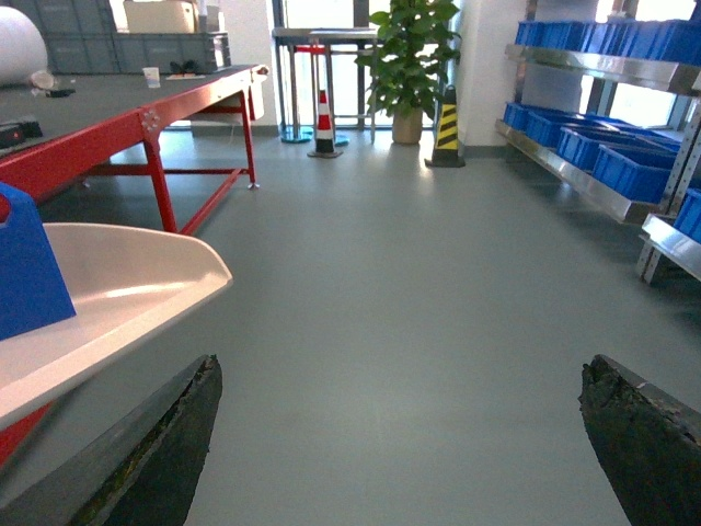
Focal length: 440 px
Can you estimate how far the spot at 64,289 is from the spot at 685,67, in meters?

2.084

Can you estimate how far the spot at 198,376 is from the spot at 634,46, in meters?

2.379

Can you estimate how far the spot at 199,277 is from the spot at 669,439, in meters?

0.268

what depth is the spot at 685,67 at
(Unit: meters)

1.618

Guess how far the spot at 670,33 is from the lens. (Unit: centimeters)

168.0

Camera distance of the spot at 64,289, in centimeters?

26.6

